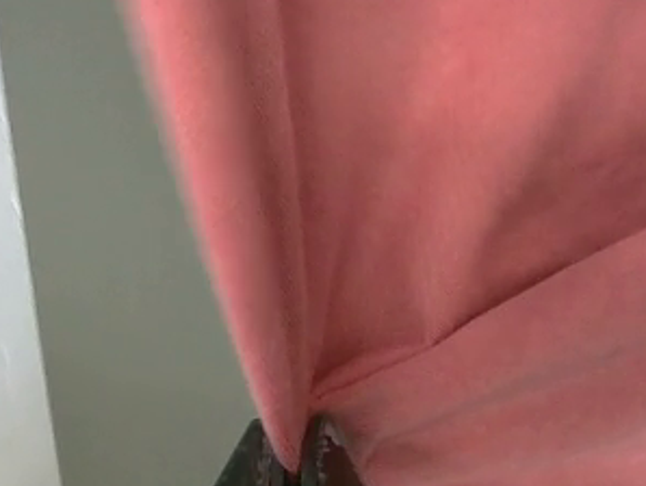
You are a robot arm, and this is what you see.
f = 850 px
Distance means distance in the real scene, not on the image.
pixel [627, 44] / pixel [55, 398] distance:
397 millimetres
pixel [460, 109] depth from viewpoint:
200 millimetres
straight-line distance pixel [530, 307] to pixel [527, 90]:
49 millimetres
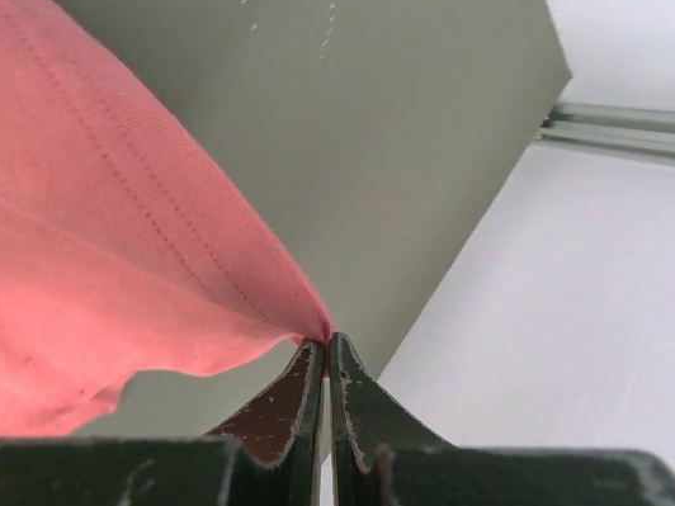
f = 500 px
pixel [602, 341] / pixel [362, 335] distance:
179 millimetres
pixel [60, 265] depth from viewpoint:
203 millimetres
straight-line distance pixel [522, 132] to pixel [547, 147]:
88 millimetres
